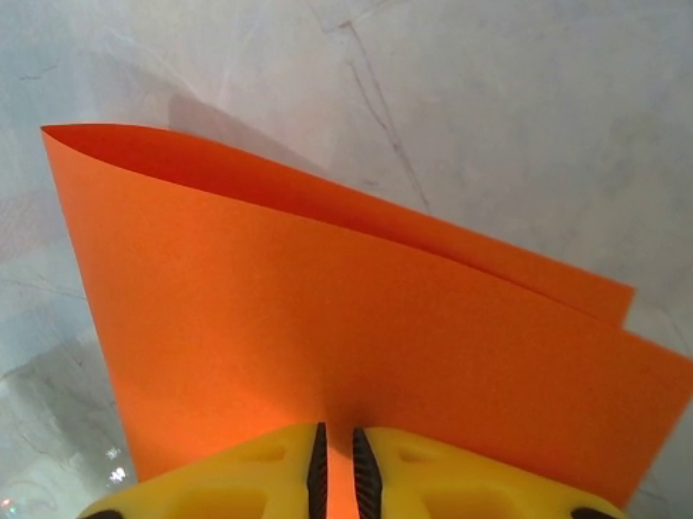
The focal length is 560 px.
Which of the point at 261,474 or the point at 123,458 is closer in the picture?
the point at 261,474

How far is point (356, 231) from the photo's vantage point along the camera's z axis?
0.237 ft

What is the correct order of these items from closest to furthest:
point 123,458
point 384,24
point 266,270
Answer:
point 384,24 → point 266,270 → point 123,458

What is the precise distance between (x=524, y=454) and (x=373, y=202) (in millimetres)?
37

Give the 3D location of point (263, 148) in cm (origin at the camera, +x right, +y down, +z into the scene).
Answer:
(-1.2, -1.6, 8.0)

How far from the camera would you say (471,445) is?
0.08 metres

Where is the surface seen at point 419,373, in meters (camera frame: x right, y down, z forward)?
(0.010, 0.015, 0.076)

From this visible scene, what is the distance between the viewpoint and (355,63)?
0.07 meters

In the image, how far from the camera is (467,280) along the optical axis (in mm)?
66

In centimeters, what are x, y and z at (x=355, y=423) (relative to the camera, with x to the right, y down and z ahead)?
(0.1, 2.5, 8.8)

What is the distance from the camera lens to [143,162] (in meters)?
0.09

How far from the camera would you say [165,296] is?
0.10 m

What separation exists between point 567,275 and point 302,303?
3.8cm

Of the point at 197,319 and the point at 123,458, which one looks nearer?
the point at 197,319

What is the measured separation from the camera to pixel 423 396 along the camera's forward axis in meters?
0.08

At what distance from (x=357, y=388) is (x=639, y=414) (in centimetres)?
3.8

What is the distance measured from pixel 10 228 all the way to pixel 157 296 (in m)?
0.07

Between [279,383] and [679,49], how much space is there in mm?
72

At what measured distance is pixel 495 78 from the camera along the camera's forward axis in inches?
2.23

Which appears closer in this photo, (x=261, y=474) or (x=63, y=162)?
(x=261, y=474)

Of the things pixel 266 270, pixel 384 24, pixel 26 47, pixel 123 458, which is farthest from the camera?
pixel 123 458

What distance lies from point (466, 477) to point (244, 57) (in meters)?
0.06

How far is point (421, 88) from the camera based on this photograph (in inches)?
2.44
